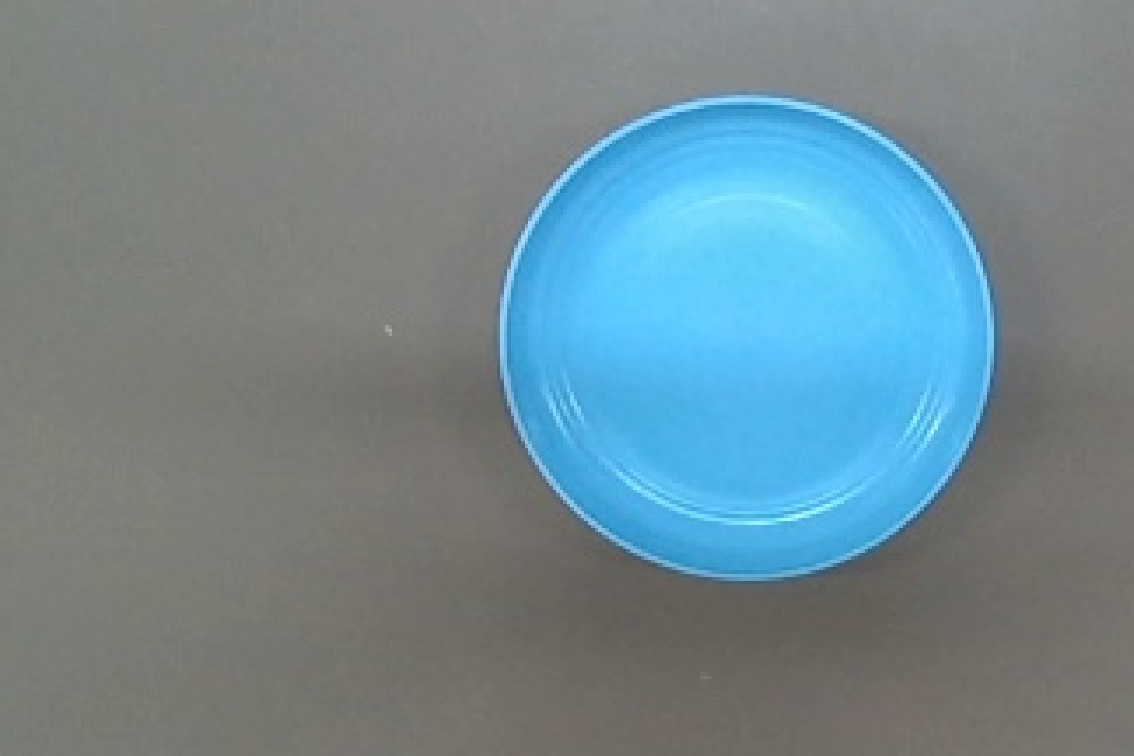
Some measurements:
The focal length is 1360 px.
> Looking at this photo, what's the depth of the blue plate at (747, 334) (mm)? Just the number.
563
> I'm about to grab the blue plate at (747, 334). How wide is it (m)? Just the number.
0.200
